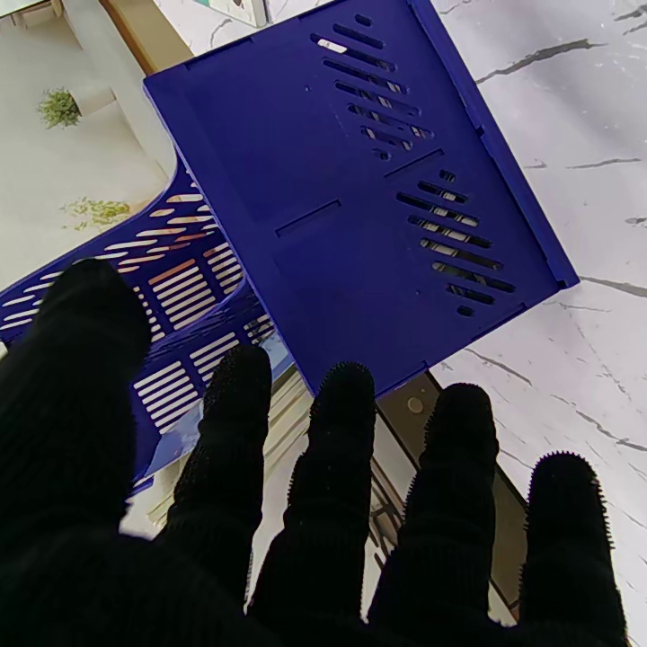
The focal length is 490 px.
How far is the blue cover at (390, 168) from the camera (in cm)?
21.1
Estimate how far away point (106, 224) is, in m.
0.735
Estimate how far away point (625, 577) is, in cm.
29.8
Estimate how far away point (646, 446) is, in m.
0.227
